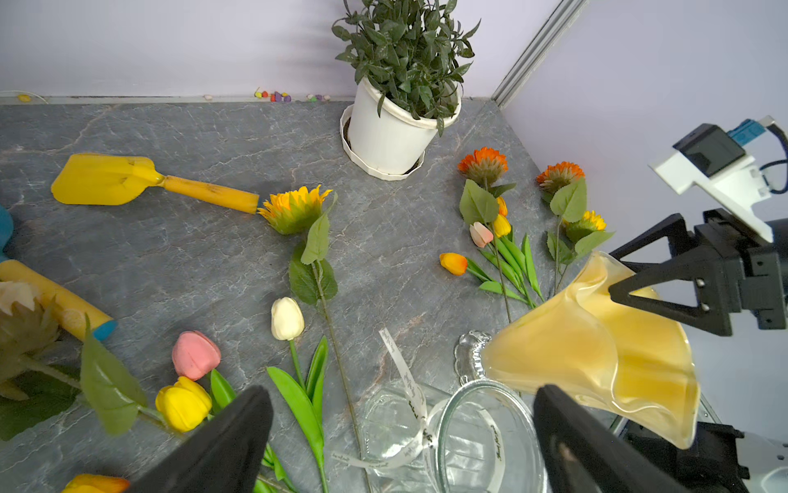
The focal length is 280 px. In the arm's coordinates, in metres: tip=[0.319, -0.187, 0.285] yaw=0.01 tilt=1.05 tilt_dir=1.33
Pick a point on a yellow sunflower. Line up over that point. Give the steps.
Yellow sunflower: at (291, 211)
Going straight down, the gripper lands at: (305, 411)
Offset right in the picture ≈ -0.053 m
Offset up in the picture ≈ 0.200 m
Picture right, in the arm's axes = (cos(yaw), sin(yaw)) = (cos(0.01), sin(0.01)) = (1.000, 0.010)
Picture up, in the arm's axes = (-sin(yaw), cos(yaw)) = (-0.010, 1.000)
Move = offset right × picture right + offset up × picture up = -0.053 × (1.000, 0.010) + 0.200 × (-0.010, 1.000) = (-0.055, 0.199) m
Target = tip + move = (0.319, -0.187) + (-0.055, 0.199) = (0.264, 0.012) m
Distance to move = √((-0.055)² + 0.199²) = 0.206 m
Lined up already (within 0.02 m)? 0.206 ≥ 0.02, so no
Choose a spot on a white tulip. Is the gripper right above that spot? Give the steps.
White tulip: at (285, 312)
Going straight down, the gripper lands at: (305, 411)
Offset right in the picture ≈ -0.037 m
Offset up in the picture ≈ 0.090 m
Picture right, in the arm's axes = (cos(yaw), sin(yaw)) = (cos(0.01), sin(0.01)) = (1.000, 0.010)
Picture up, in the arm's axes = (-sin(yaw), cos(yaw)) = (-0.010, 1.000)
Move = offset right × picture right + offset up × picture up = -0.037 × (1.000, 0.010) + 0.090 × (-0.010, 1.000) = (-0.038, 0.090) m
Target = tip + move = (0.319, -0.187) + (-0.038, 0.090) = (0.281, -0.097) m
Distance to move = √((-0.038)² + 0.090²) = 0.098 m
Lined up (within 0.02 m)? 0.098 ≥ 0.02, so no
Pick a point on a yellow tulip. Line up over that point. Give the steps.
Yellow tulip: at (182, 399)
Going straight down, the gripper lands at: (305, 411)
Offset right in the picture ≈ -0.111 m
Offset up in the picture ≈ 0.008 m
Picture right, in the arm's axes = (cos(yaw), sin(yaw)) = (cos(0.01), sin(0.01)) = (1.000, 0.010)
Picture up, in the arm's axes = (-sin(yaw), cos(yaw)) = (-0.010, 1.000)
Move = offset right × picture right + offset up × picture up = -0.111 × (1.000, 0.010) + 0.008 × (-0.010, 1.000) = (-0.111, 0.007) m
Target = tip + move = (0.319, -0.187) + (-0.111, 0.007) = (0.208, -0.180) m
Distance to move = √((-0.111)² + 0.007²) = 0.111 m
Lined up already (within 0.02 m)? 0.111 ≥ 0.02, so no
